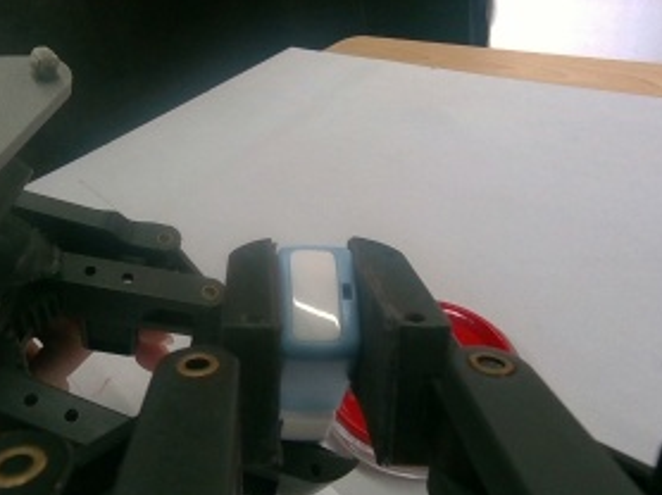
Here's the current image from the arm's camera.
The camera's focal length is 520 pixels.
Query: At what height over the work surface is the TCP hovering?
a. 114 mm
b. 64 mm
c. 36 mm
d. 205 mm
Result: a. 114 mm
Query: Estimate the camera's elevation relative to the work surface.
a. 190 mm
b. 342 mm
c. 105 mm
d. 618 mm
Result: a. 190 mm
